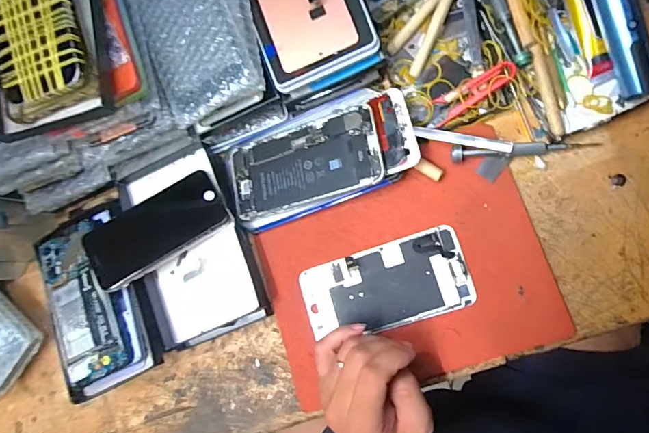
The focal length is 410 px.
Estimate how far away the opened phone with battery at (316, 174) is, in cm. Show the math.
Edge pixels: (234, 193), (379, 139)
Physical span across the view ≈ 14.8 cm
Span in the image = √((379 − 234)² + (193 − 139)²) = 155 px
Depth = focal length × physical span / span in the image = 410 × 14.8 / 155 = 39.1 cm
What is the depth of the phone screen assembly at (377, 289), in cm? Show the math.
Edge pixels: (306, 311), (466, 262)
Physical span across the view ≈ 15.5 cm
Span in the image = √((466 − 306)² + (311 − 262)²) = 167 px
Depth = focal length × physical span / span in the image = 410 × 15.5 / 167 = 38.1 cm
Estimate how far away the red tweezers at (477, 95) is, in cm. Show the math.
Edge pixels: (429, 123), (518, 70)
Physical span across the view ≈ 9.3 cm
Span in the image = √((518 − 429)² + (123 − 70)²) = 104 px
Depth = focal length × physical span / span in the image = 410 × 9.3 / 104 = 36.7 cm
